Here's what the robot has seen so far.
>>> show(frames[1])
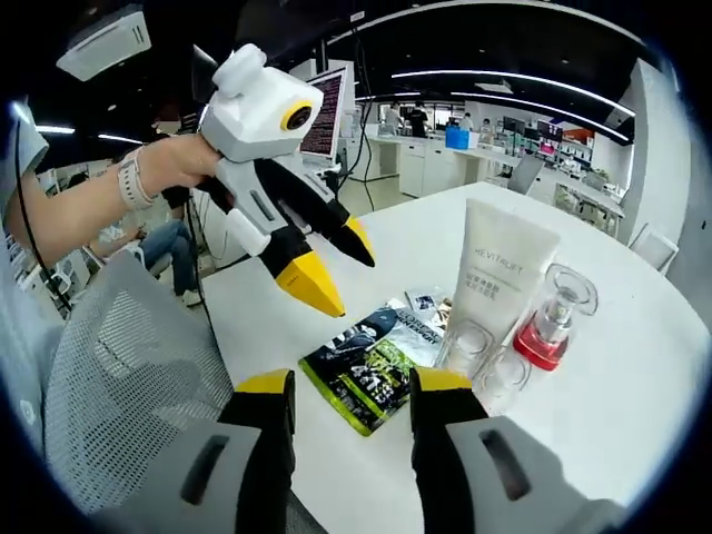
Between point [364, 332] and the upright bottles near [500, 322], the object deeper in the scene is point [364, 332].
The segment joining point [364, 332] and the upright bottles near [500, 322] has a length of 178 mm.
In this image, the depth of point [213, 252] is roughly 1607 mm.
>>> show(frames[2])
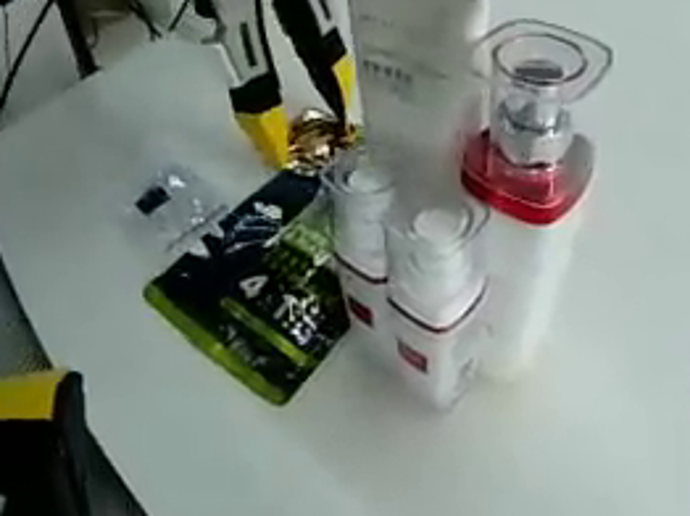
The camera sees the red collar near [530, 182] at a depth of 159 mm.
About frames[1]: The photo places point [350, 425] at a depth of 180 mm.
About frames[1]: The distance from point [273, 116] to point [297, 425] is 250 mm.
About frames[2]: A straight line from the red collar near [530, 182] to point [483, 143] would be 20 mm long.
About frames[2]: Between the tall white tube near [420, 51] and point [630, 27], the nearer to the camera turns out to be the tall white tube near [420, 51].
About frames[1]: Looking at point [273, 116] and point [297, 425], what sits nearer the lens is point [273, 116].
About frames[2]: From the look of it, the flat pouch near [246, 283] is 305 mm from the camera.
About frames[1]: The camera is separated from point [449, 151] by 2200 mm.
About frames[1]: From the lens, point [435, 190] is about 2583 mm away.
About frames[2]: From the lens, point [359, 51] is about 182 mm away.
